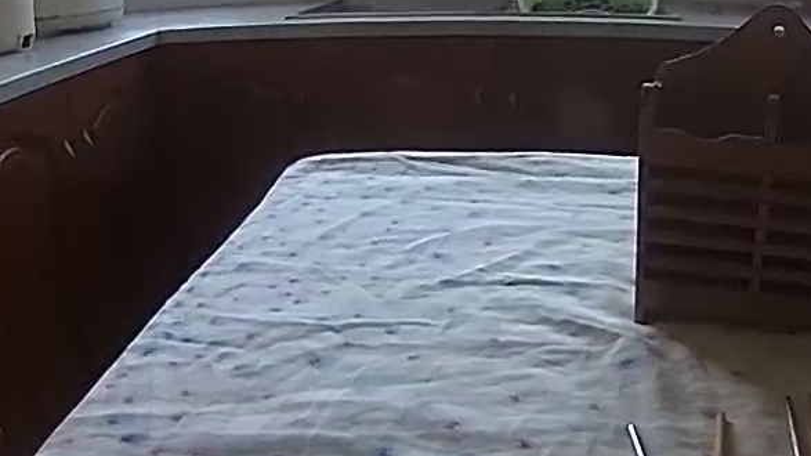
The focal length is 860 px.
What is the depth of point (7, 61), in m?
1.306
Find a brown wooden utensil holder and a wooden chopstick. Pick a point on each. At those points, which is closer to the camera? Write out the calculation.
Brown wooden utensil holder: pixel (767, 148), depth ≈ 45.0 cm
Wooden chopstick: pixel (720, 435), depth ≈ 38.2 cm
Compare the depths: 38.2 < 45.0
Closer: wooden chopstick
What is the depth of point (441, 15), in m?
1.640
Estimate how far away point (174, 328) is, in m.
0.479
